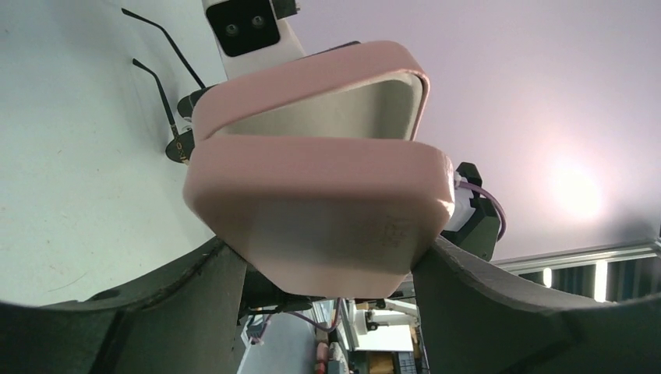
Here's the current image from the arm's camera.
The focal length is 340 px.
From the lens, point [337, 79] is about 0.095 m away.
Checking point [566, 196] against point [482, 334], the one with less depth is point [482, 334].
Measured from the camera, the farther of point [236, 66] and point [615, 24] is point [615, 24].
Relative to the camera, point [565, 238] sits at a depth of 0.843 m.
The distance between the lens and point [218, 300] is 0.105 m.
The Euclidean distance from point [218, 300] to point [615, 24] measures 0.902 m.
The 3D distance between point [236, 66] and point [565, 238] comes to 0.922 m.
